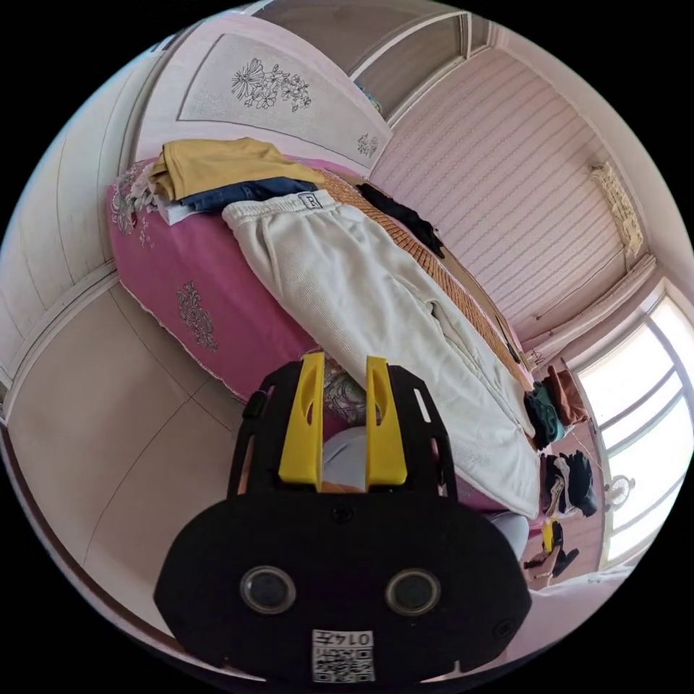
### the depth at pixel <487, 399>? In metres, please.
Pixel <487, 399> lies at roughly 0.418 metres from the camera.

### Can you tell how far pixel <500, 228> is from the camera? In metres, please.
Relative to the camera, pixel <500, 228> sits at a depth of 1.471 metres.

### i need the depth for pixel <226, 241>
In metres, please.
Seen from the camera, pixel <226, 241> lies at a depth of 0.247 metres.

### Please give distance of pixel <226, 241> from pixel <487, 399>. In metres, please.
The vector from pixel <226, 241> to pixel <487, 399> has a length of 0.615 metres.

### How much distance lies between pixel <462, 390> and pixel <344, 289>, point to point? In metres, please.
Pixel <462, 390> and pixel <344, 289> are 0.302 metres apart.

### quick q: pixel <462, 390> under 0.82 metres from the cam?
yes

